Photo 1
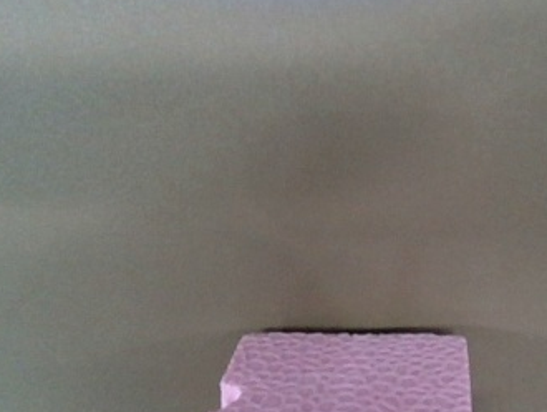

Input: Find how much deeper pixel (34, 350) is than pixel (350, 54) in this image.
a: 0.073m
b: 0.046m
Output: b
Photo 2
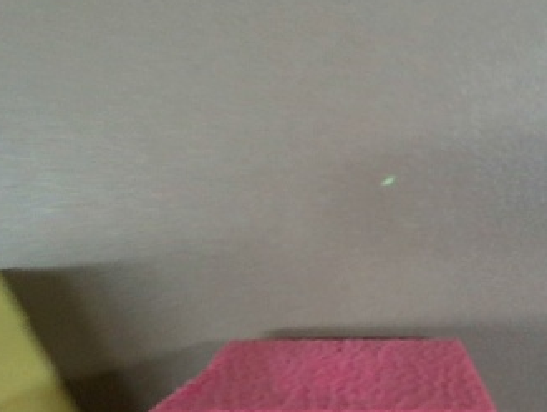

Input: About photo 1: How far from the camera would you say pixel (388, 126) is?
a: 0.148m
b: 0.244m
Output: a
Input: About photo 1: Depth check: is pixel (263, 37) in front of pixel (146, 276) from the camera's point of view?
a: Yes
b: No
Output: a
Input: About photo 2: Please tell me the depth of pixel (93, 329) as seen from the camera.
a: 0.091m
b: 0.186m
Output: b
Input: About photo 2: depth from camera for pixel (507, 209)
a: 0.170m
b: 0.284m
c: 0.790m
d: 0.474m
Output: a
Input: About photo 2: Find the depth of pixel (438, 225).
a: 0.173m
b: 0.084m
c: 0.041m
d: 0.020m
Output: a
